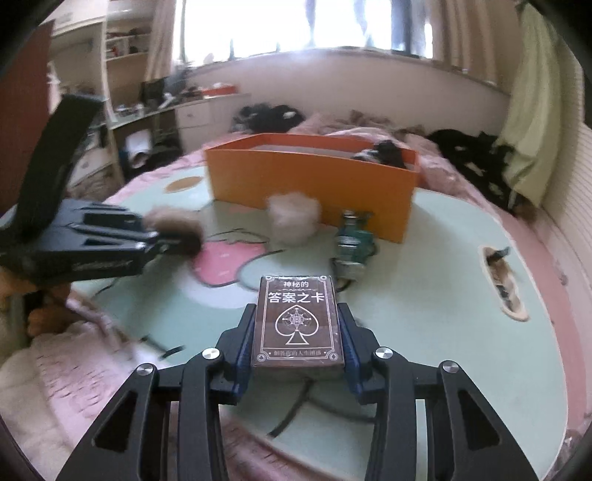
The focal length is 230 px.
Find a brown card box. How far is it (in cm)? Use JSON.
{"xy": [296, 328], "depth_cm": 9.7}
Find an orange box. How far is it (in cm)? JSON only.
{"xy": [245, 176], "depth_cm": 23.2}
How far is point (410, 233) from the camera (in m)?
0.21
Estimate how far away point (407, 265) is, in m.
0.17
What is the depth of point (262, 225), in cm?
22.1
